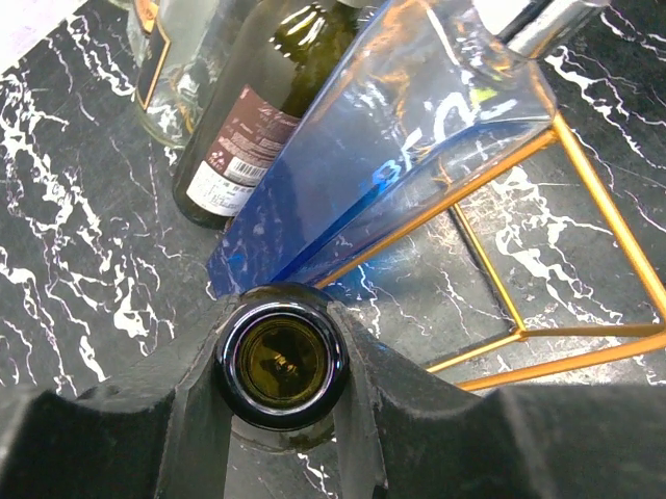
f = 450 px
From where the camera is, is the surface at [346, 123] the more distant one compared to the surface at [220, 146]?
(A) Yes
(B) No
B

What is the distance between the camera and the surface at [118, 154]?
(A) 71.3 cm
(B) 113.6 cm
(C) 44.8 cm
C

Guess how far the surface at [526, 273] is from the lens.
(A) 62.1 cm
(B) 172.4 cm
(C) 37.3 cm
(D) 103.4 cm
C

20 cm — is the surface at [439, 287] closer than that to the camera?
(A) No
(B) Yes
A

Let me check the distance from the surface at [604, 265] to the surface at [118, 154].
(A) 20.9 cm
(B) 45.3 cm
B

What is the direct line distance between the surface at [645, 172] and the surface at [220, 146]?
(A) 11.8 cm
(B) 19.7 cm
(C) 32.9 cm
C

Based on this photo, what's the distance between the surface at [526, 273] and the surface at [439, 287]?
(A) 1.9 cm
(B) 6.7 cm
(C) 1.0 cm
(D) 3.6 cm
B

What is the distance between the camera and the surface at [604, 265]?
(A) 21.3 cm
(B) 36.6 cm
B

